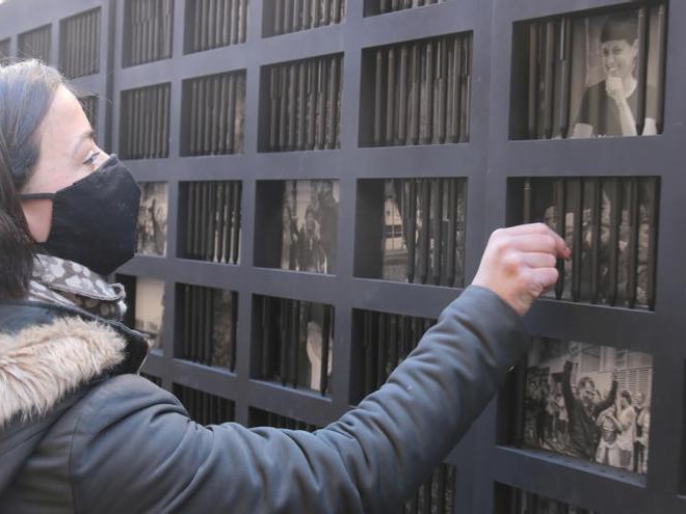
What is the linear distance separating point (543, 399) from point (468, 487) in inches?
6.5

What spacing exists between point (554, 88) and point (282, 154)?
1.68 ft

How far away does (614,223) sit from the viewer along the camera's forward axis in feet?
3.74

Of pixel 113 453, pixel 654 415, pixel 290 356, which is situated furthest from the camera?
pixel 290 356

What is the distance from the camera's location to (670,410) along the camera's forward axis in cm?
106

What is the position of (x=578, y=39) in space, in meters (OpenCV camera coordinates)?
(0.31, -0.28, 1.18)

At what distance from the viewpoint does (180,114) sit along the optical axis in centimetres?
179

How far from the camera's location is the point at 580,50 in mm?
1184

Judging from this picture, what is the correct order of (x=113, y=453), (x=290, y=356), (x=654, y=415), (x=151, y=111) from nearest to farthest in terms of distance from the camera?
1. (x=113, y=453)
2. (x=654, y=415)
3. (x=290, y=356)
4. (x=151, y=111)

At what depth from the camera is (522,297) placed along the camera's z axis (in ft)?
3.62

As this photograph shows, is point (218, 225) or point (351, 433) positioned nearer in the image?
point (351, 433)

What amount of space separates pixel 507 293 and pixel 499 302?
0.9 inches

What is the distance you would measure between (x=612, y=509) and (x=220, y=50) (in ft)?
3.46

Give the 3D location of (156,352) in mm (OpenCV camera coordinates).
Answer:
(-397, 204, 1899)

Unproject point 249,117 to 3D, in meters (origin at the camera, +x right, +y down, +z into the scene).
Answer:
(-0.17, -0.25, 1.61)

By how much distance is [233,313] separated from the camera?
1708 millimetres

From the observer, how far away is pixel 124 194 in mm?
1150

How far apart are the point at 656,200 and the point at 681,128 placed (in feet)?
0.33

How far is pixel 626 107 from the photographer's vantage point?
45.2 inches

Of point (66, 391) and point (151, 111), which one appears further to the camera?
point (151, 111)

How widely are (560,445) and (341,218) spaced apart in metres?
0.48

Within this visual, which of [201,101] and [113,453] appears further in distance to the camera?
[201,101]

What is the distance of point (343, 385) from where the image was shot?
4.69ft
